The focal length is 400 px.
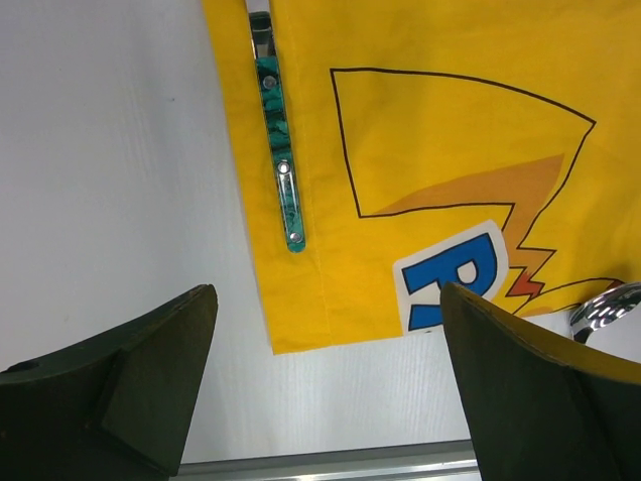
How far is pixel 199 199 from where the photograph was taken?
0.240 meters

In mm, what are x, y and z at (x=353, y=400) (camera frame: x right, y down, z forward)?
(27, 134, 327)

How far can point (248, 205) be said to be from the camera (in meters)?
0.242

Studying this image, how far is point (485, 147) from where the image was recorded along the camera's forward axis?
0.239 metres

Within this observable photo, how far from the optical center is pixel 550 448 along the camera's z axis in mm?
74

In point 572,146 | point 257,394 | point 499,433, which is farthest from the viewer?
point 257,394

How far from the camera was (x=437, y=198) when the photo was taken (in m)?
0.252

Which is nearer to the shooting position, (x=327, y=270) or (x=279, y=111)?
(x=279, y=111)

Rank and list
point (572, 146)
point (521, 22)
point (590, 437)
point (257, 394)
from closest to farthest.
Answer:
point (590, 437), point (521, 22), point (572, 146), point (257, 394)

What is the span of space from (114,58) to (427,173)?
0.611 feet

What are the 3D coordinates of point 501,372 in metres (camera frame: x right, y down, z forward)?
(0.044, 0.032, 0.096)

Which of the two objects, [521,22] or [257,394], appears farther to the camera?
[257,394]

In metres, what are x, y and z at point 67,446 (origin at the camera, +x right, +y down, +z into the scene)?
(-0.043, 0.035, 0.067)

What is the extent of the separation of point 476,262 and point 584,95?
4.77 inches

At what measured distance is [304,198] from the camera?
0.800 ft

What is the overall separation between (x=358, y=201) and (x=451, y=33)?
0.346 feet

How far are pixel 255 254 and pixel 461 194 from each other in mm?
138

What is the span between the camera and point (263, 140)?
22.6 centimetres

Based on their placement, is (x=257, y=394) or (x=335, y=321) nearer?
(x=335, y=321)

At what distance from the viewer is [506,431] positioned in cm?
9.3

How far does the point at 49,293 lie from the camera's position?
0.261m

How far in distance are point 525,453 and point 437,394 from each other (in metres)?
0.270

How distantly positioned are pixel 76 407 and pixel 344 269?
209 mm
